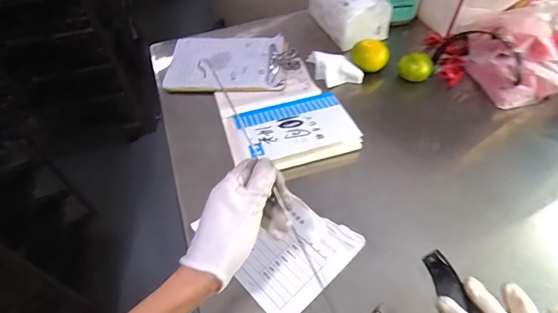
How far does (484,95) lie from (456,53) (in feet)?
0.337

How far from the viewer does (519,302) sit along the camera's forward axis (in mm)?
311

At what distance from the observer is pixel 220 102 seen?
624 mm

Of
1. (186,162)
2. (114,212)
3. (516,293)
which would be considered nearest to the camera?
(516,293)

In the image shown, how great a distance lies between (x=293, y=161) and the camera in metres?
0.529

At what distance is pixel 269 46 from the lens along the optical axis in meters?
0.717

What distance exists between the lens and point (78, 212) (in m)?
1.256

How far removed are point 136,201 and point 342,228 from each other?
1.248 m

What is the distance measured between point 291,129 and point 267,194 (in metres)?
0.230

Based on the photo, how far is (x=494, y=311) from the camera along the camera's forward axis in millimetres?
299

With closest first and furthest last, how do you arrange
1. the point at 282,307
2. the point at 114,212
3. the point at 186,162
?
the point at 282,307 < the point at 186,162 < the point at 114,212

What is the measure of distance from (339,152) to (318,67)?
16.9 cm

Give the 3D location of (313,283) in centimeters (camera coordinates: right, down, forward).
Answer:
(4.0, 14.8, 42.5)

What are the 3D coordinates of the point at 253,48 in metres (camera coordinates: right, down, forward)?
(-0.050, -0.212, 0.721)

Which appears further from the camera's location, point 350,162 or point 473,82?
point 473,82

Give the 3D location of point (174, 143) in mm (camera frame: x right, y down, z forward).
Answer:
(-152, -18, 531)

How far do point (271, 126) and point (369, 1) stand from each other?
300 mm

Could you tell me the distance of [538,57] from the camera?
0.615 m

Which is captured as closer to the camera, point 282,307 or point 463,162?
point 282,307

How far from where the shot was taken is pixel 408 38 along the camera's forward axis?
2.527ft

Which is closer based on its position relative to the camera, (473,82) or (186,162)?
(186,162)

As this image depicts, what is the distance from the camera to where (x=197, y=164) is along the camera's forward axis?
0.541 metres

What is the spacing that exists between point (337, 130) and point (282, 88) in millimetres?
146
